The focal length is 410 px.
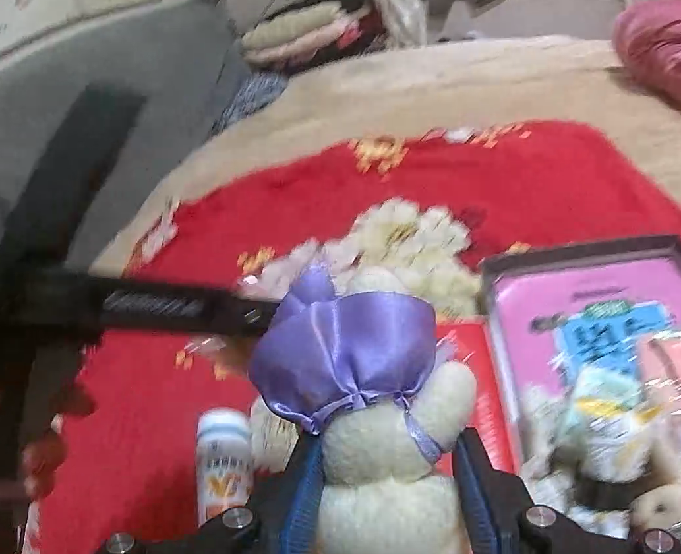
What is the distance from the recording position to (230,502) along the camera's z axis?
0.261 metres

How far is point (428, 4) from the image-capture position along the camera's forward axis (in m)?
2.279

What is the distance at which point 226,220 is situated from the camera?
69.1 centimetres

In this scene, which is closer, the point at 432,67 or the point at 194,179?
the point at 194,179

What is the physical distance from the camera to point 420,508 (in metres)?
0.091

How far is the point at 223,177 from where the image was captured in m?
0.893

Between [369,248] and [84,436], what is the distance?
1.432 feet

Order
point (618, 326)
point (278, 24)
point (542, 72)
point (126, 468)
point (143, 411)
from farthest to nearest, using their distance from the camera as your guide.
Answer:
point (278, 24) > point (542, 72) > point (143, 411) > point (126, 468) > point (618, 326)

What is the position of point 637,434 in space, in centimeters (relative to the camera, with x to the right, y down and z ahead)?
(16.9, 8.6, 17.2)

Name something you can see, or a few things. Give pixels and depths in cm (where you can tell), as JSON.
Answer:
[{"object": "red box", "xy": [481, 376]}, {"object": "purple satin hat", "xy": [351, 347], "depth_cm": 11.2}, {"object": "pink liner", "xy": [600, 290], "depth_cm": 33.3}]

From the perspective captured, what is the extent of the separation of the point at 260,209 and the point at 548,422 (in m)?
0.569

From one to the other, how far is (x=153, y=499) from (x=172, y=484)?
0.027 metres

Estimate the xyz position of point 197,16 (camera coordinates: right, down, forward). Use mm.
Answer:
(-659, -1165, 1444)

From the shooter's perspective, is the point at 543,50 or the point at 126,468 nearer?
the point at 126,468

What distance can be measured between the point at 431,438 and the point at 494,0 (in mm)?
3016

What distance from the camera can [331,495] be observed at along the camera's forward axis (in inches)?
4.00

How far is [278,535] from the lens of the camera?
6.9cm

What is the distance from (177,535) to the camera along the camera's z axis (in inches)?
10.94
